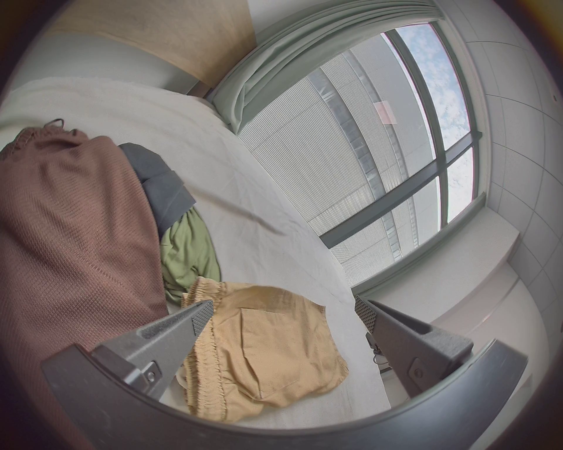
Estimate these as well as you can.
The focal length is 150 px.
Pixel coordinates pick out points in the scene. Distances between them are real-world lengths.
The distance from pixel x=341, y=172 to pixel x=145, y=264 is 1308 millimetres.
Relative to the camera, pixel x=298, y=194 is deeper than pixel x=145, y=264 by 1123 millimetres.
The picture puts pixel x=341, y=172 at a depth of 1160 millimetres.
